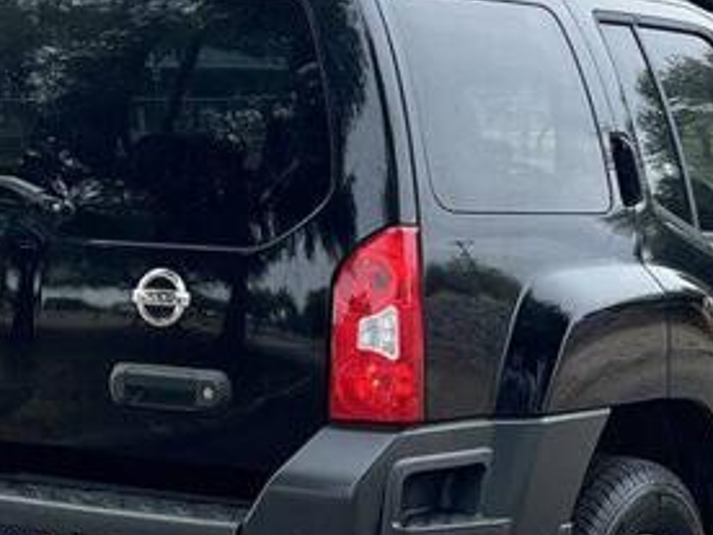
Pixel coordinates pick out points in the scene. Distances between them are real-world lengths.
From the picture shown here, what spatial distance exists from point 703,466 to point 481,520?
104 cm

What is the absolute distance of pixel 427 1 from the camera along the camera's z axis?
4.20 m

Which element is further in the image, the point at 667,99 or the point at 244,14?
the point at 667,99

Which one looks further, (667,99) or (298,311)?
(667,99)

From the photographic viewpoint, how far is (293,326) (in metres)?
3.93

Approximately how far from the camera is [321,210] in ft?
12.9

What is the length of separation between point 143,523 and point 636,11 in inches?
75.4

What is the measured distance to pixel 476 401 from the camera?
3978 millimetres

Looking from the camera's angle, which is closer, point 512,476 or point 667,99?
point 512,476

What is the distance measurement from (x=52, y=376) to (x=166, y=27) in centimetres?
79

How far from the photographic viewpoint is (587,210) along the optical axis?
4402 millimetres

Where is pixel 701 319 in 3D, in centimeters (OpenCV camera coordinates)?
(82, 12, 460)

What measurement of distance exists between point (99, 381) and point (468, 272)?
813 millimetres

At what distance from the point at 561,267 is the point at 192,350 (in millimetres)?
826

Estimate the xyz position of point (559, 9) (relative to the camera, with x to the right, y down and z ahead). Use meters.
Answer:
(0.48, -0.61, 4.59)

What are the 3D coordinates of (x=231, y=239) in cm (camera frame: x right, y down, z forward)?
(-26, -6, 402)

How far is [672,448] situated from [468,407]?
37.8 inches

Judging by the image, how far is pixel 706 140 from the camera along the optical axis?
503 centimetres

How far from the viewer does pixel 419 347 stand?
3.88 meters

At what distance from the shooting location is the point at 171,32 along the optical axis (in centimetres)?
422

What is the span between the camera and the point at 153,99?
13.8 feet
